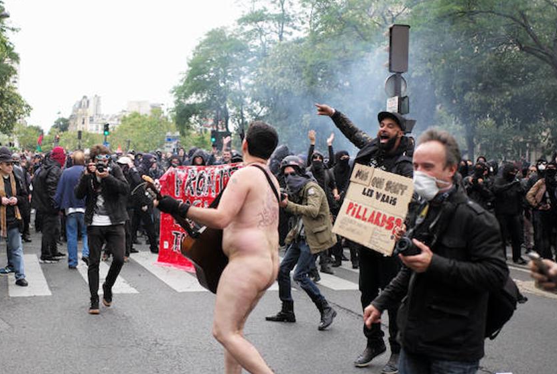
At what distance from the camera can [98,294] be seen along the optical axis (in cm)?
1004

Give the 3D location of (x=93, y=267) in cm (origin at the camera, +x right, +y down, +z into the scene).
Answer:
(-216, 94, 929)

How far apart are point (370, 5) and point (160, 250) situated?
1376 inches

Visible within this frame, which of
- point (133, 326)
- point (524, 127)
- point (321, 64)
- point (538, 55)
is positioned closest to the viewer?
point (133, 326)

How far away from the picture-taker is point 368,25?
4544cm

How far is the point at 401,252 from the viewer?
144 inches

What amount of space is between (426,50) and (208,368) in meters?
33.8

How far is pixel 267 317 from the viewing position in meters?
8.99

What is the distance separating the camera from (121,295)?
10.5 metres

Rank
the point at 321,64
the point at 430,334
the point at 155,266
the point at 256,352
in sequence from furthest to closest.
1. the point at 321,64
2. the point at 155,266
3. the point at 256,352
4. the point at 430,334

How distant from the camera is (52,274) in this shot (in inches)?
496

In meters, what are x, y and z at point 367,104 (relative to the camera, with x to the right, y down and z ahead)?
(4.94, -4.61, 45.85)

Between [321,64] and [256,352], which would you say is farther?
[321,64]

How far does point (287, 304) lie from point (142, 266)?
5531 mm

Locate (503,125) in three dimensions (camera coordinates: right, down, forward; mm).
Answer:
(12100, -3323, 44896)

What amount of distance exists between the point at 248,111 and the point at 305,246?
5363cm

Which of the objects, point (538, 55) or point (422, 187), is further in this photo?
point (538, 55)

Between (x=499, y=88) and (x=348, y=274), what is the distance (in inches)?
1049

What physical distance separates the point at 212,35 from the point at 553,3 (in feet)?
108

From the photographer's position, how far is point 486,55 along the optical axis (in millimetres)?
36990

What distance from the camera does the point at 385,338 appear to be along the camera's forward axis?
844 centimetres

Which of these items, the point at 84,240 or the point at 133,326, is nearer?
the point at 133,326

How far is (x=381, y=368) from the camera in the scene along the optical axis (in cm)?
684
